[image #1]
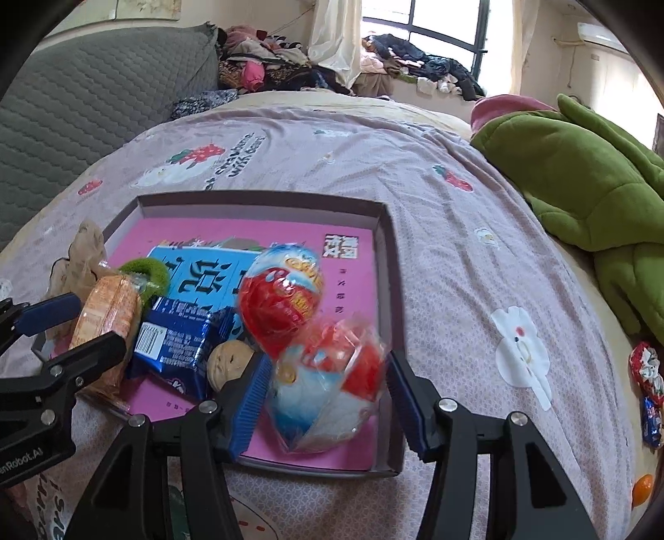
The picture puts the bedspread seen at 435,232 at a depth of 258 millimetres.
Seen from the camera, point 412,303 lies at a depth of 195 millimetres.
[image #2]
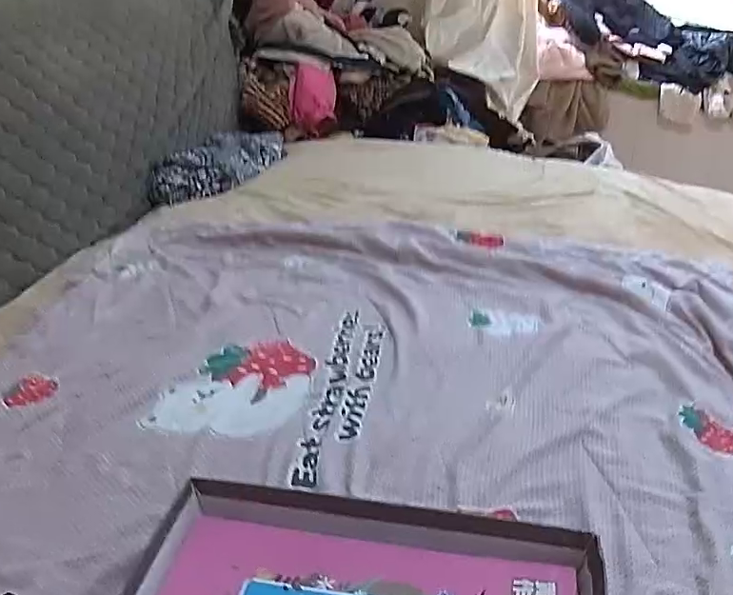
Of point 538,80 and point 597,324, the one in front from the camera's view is point 597,324.
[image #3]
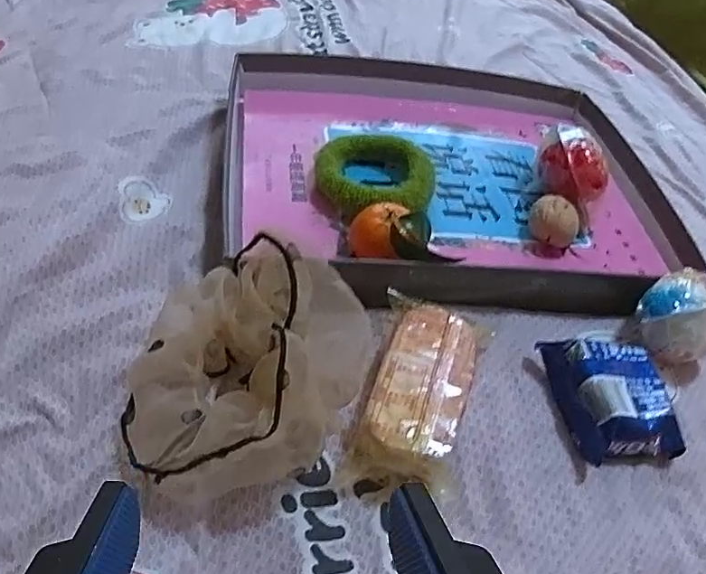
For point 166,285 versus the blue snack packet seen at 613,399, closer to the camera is the blue snack packet seen at 613,399.
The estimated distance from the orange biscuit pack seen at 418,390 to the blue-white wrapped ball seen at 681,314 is 153 millimetres.
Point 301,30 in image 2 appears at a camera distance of 1745 millimetres.
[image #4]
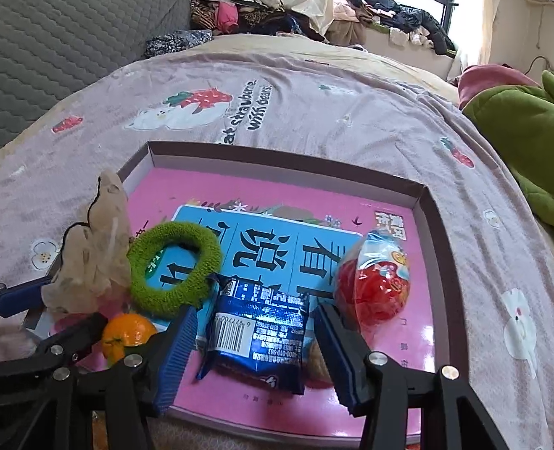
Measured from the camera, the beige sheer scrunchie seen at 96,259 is 118 millimetres away.
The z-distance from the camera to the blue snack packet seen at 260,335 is 129 millimetres.
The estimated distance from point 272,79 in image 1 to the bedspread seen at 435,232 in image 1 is 1645 millimetres.
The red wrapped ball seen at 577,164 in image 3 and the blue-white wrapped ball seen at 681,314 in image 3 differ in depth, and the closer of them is the blue-white wrapped ball.
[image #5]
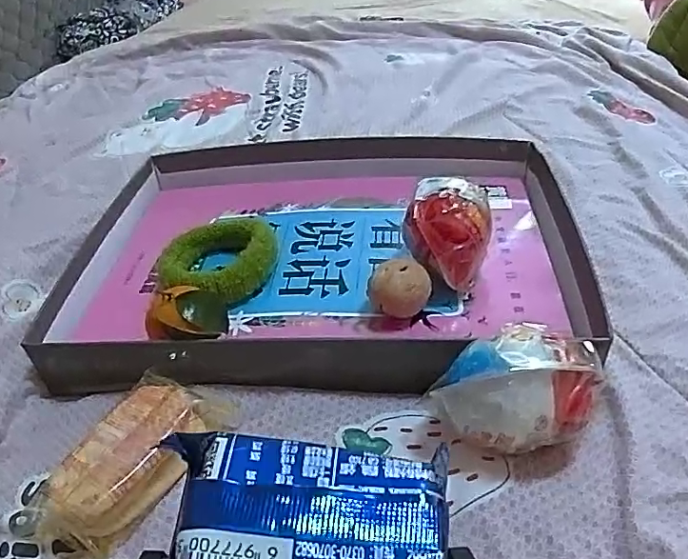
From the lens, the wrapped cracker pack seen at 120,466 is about 210 millimetres away.
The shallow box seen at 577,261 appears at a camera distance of 311 millimetres.
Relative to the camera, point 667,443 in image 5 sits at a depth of 226 millimetres.
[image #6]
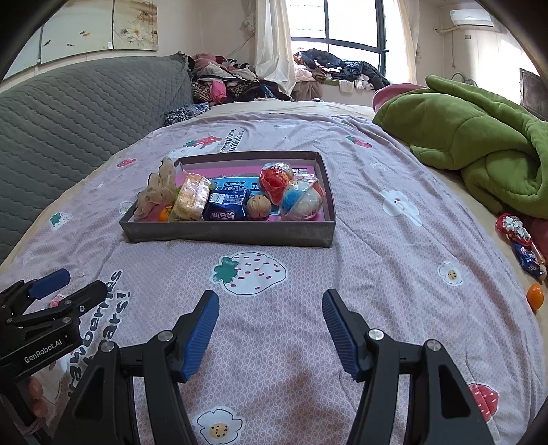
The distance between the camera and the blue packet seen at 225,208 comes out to 262 millimetres.
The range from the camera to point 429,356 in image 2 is 583 millimetres.
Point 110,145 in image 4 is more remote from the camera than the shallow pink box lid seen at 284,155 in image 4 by 44 millimetres.
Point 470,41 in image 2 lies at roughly 2123 millimetres from the camera.
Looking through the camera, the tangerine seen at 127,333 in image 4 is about 115 millimetres away.
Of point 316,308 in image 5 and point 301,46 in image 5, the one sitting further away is point 301,46 in image 5.
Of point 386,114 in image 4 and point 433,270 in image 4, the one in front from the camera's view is point 433,270 in image 4.
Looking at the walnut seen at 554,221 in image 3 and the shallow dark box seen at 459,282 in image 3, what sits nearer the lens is the shallow dark box.
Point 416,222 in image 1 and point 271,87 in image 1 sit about 1580 millimetres from each other.
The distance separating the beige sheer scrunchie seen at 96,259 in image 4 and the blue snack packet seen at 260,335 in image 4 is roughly 102 millimetres.
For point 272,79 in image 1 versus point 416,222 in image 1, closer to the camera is point 416,222 in image 1.
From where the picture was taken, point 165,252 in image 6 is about 237 millimetres away.
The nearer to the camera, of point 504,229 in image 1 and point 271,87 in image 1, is point 504,229 in image 1.
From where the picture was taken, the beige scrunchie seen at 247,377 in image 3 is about 211 millimetres away.
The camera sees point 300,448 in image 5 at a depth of 110 millimetres.
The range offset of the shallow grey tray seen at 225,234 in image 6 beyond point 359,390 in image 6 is 126 millimetres.
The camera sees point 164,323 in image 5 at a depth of 281 millimetres.
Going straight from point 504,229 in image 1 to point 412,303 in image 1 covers 209 millimetres.
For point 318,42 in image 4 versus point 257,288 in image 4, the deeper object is point 318,42 in image 4.
